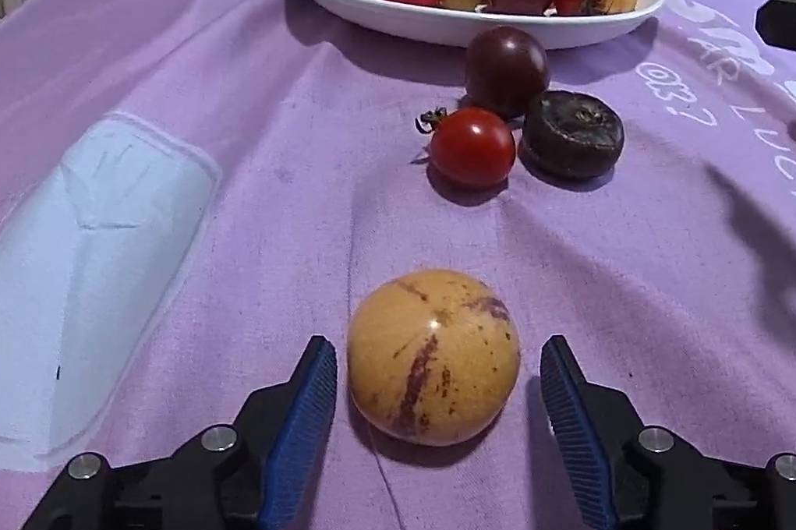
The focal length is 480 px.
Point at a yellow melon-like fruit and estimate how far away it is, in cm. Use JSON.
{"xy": [434, 369], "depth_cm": 9.8}
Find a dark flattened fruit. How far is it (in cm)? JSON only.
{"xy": [572, 135], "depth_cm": 17.3}
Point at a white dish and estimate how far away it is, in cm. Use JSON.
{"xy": [477, 26], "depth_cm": 20.8}
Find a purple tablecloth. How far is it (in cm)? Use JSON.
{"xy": [282, 178], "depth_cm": 18.1}
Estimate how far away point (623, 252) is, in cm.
16.3
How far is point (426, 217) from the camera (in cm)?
17.1
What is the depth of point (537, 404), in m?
0.125
